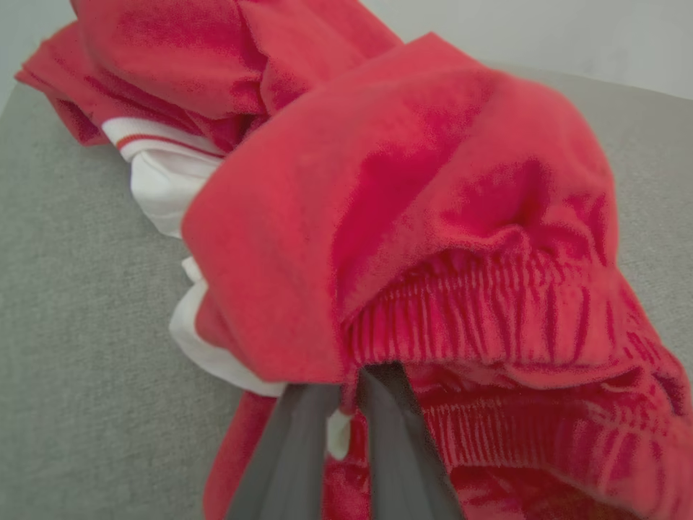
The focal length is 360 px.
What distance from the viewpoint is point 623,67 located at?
64.8 cm

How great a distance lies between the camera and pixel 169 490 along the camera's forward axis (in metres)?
0.10

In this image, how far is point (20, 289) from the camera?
0.15m

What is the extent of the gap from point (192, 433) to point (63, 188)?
0.14 m

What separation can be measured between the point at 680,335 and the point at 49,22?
664 millimetres

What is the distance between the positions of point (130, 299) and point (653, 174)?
12.89 inches

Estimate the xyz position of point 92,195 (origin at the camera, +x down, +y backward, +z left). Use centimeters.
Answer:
(-3.1, -17.2, 12.3)

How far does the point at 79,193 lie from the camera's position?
174 mm

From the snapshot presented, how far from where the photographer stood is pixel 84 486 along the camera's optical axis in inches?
4.14

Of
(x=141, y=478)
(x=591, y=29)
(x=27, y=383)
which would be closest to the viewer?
(x=141, y=478)

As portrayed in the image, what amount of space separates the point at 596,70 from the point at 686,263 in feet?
2.02

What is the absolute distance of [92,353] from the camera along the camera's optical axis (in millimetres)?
130

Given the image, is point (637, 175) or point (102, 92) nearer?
point (102, 92)

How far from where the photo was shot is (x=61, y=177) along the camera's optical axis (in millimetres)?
179

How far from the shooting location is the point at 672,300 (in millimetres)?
178

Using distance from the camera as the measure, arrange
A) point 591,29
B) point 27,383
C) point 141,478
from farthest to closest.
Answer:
point 591,29, point 27,383, point 141,478

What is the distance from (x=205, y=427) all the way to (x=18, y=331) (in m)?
0.09

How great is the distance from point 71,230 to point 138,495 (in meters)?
0.12

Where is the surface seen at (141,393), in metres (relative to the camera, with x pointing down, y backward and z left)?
(0.046, -0.120, 0.072)

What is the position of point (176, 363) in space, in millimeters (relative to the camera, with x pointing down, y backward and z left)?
(37, -125, 61)

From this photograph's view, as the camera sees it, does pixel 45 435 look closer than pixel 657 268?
Yes

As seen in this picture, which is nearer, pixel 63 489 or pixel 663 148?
pixel 63 489

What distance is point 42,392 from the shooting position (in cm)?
12.5
